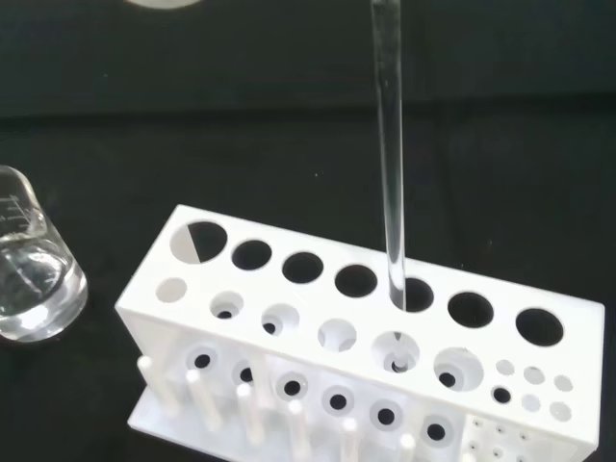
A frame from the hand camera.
- please estimate depth for the spot at column 313, row 184
Reply in plain English.
- That's 17.8 inches.
- Quick one: the spot at column 600, row 249 or the spot at column 394, row 240, which is farther out from the camera? Reply in plain English.
- The spot at column 600, row 249 is further.
- For the log: distance between the spot at column 481, row 219 and the spot at column 149, row 88? Reply in plain English.
- Just about 12.3 inches.
- ok so the spot at column 477, row 115 and the spot at column 481, row 219, which one is further away from the camera in this shot
Reply in plain English.
- The spot at column 477, row 115 lies farther out.
- How far into the scene is the spot at column 187, row 70, counting from the camera? Reply in plain English.
- The camera is 21.5 inches from the spot at column 187, row 70.
- Given 40 inches, is the spot at column 149, row 88 nearer the camera than that?
- yes
- Report the point-to-point distance between the spot at column 394, row 240 and the spot at column 313, row 184. Reply in plain English.
- Roughly 8.2 inches in a straight line.
